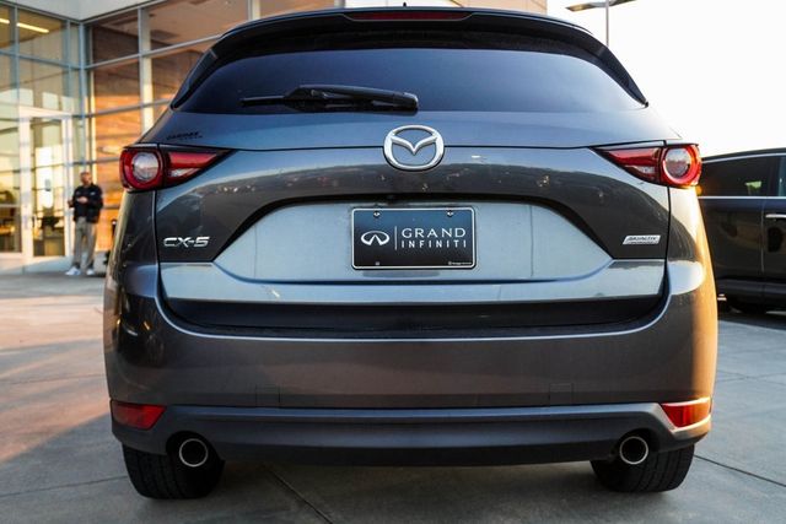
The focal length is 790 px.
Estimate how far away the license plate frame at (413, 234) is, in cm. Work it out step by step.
Opposite edges: (352, 239), (475, 237)
Physical size: about 30.9 cm
Apparent size = sqrt((475 - 352)^2 + (239 - 237)^2) = 123 px
Distance = focal length * physical size / apparent size = 790 * 30.9 / 123 = 198.5 cm
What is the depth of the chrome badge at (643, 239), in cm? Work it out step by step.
Opposite edges: (623, 240), (660, 239)
Physical size: about 9.3 cm
Apparent size = sqrt((660 - 623)^2 + (240 - 239)^2) = 37 px
Distance = focal length * physical size / apparent size = 790 * 9.3 / 37 = 198.6 cm
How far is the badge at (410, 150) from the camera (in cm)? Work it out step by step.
Opposite edges: (382, 147), (444, 147)
Physical size: about 15.4 cm
Apparent size = 444 - 382 = 62 px
Distance = focal length * physical size / apparent size = 790 * 15.4 / 62 = 196.2 cm
